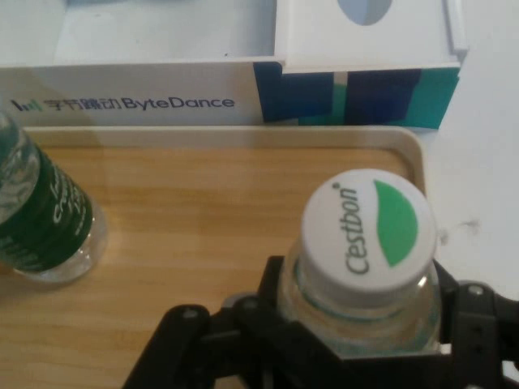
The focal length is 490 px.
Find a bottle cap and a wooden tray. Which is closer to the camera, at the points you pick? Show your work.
Bottle cap: at (368, 228), depth ≈ 12.7 cm
Wooden tray: at (199, 216), depth ≈ 32.9 cm
Compare the depths: 12.7 < 32.9
Closer to the camera: bottle cap
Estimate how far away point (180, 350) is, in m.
0.115
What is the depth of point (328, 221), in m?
0.129
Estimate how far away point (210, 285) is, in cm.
30.9
